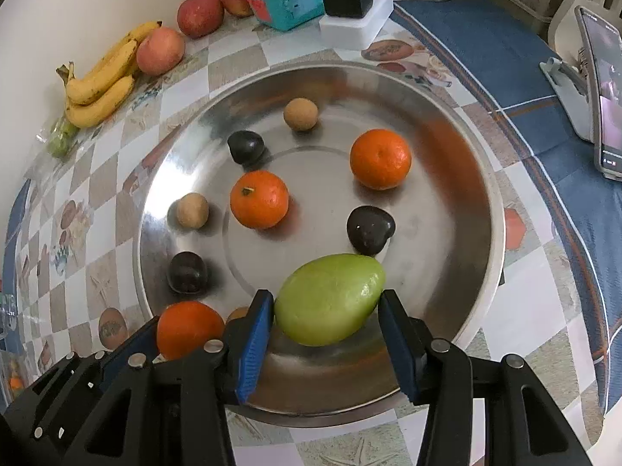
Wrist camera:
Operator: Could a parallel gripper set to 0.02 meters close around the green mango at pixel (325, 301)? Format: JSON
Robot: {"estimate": false}
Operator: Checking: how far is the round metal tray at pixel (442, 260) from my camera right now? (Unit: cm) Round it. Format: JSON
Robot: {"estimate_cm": 14}
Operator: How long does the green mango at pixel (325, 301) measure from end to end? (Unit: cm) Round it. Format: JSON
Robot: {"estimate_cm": 5}
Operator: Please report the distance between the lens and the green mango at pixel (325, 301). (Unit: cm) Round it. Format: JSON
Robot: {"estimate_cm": 11}
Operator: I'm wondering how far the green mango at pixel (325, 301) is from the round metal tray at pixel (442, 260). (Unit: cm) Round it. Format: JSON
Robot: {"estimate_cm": 8}
